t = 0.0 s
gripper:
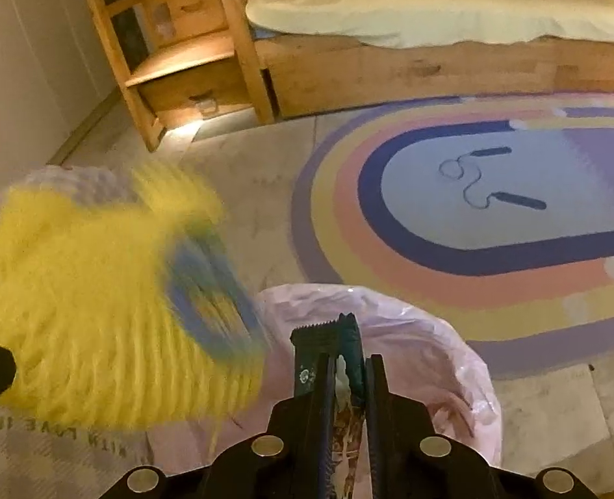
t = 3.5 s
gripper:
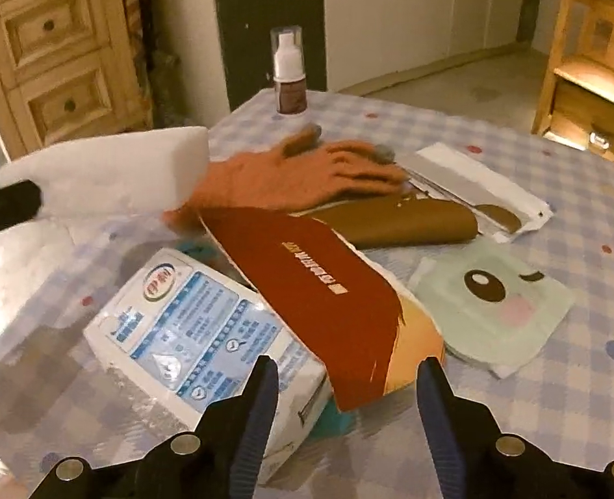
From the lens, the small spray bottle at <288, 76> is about 382 mm away.
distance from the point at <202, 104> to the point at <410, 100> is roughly 771 mm
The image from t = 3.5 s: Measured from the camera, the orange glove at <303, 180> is 298 mm away.
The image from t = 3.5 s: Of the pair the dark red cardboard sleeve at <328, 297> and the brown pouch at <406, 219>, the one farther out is the brown pouch.
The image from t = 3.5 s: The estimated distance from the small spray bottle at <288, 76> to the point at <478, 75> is 1665 mm.
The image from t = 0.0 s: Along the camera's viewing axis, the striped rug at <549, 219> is 720 mm out.
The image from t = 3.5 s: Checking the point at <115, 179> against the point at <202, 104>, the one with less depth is the point at <115, 179>.
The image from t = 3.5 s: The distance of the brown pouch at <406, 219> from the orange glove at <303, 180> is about 87 mm.
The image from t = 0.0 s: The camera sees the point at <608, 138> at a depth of 870 mm.
